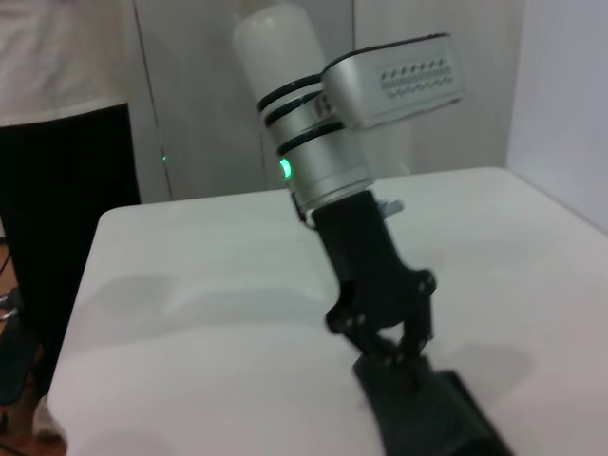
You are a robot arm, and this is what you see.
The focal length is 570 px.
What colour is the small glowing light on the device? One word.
Green
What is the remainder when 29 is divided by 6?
The remainder is 5
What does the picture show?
A silver and black robotic device with a glowing green light is seen over a white table, with pale panels behind it.
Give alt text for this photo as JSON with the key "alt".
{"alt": "A silver and black robotic device with a small green light above a white tabletop"}
Verify: the point near (432,413) has smaller depth from the camera than pixel (578,121). True or false?
true
